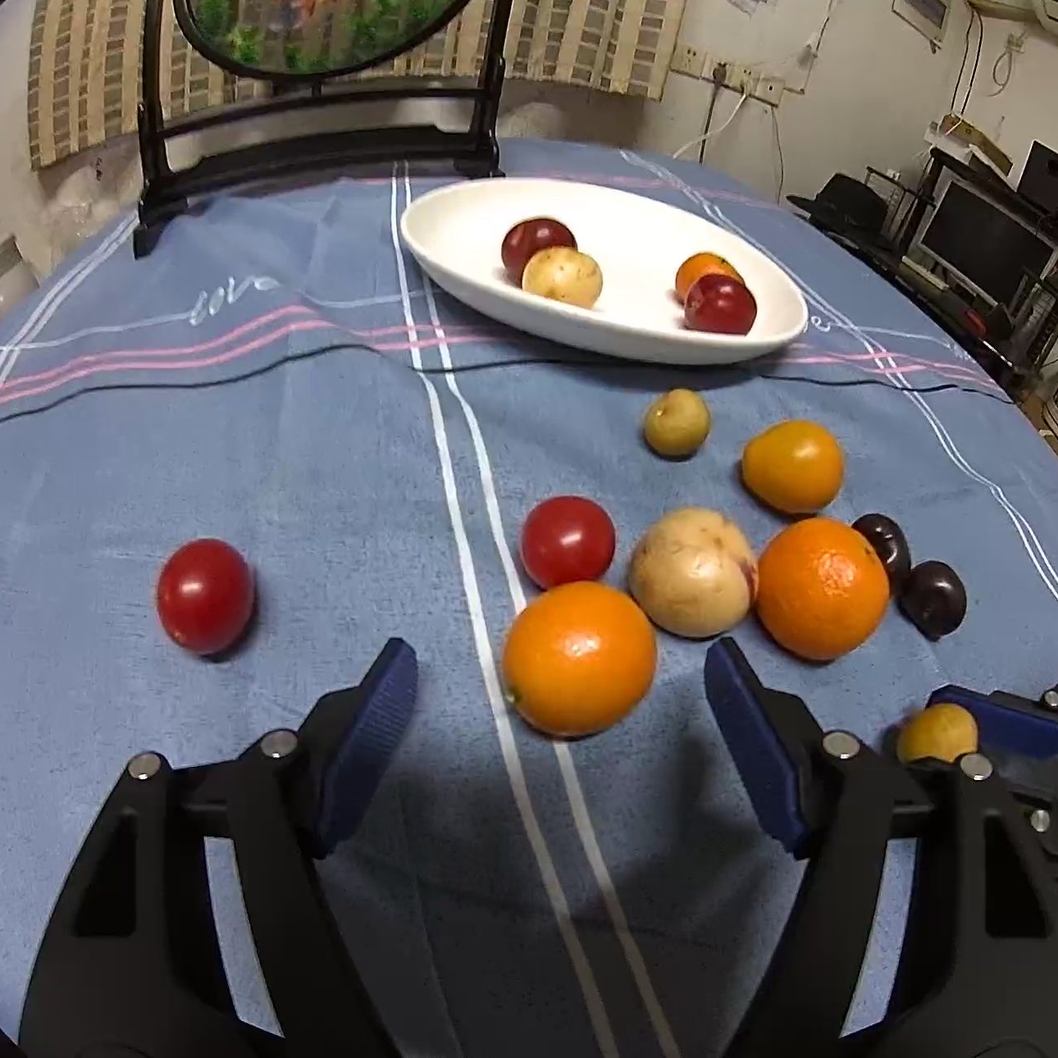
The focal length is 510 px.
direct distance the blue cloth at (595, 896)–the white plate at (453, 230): 343 millimeters.
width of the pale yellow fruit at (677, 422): 25 millimeters.
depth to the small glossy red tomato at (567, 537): 141 millimeters.
